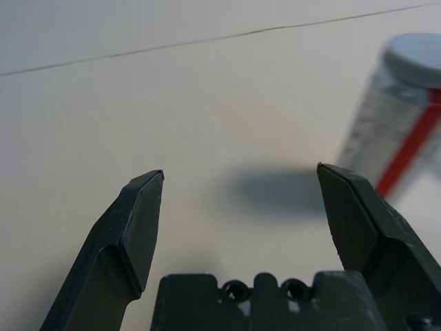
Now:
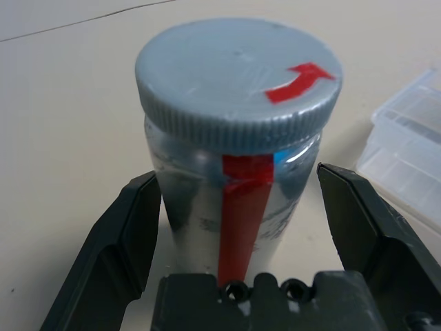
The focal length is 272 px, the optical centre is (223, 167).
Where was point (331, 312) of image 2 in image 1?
on the gripper
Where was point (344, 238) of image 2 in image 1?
on the gripper
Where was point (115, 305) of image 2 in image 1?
on the gripper
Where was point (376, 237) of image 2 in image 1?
on the gripper
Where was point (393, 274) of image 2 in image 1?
on the gripper
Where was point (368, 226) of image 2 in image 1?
on the gripper
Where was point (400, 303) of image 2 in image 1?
on the gripper
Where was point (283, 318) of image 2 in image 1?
on the gripper
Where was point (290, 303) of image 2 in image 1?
on the gripper
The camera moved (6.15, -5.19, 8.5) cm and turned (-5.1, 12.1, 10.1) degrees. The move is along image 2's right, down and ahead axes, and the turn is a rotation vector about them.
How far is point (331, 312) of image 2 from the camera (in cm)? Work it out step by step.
In image 1: it moves with the camera, so can't triangulate
Estimated depth ≈ 5.6 cm
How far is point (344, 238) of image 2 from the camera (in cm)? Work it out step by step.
In image 1: it moves with the camera, so can't triangulate
Estimated depth ≈ 9.9 cm
